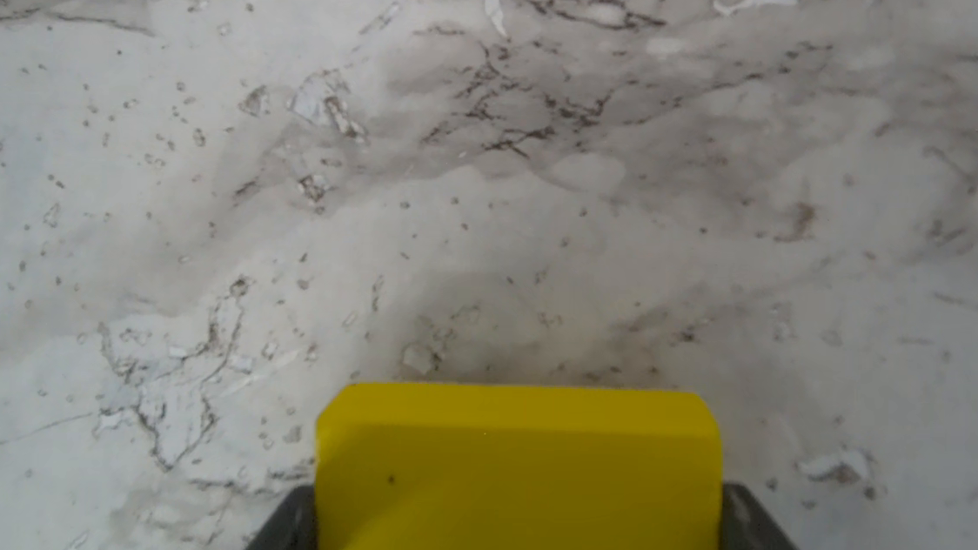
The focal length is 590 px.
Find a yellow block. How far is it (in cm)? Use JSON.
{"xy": [525, 509], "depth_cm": 8.6}
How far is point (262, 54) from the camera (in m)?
0.124
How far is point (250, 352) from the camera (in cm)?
11.8
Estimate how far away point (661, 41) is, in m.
0.111
